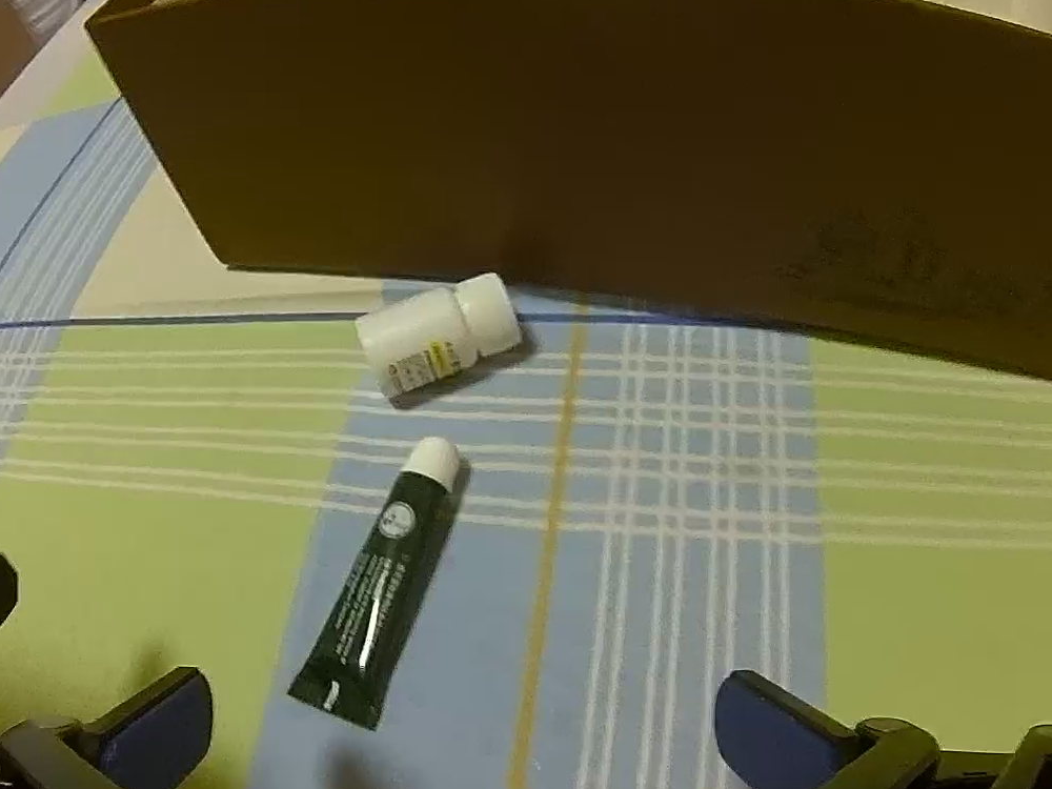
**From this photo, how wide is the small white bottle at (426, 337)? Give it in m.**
0.027 meters wide.

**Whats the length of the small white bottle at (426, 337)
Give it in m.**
I make the small white bottle at (426, 337) about 0.047 meters.

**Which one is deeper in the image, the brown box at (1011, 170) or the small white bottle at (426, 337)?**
The small white bottle is more distant.

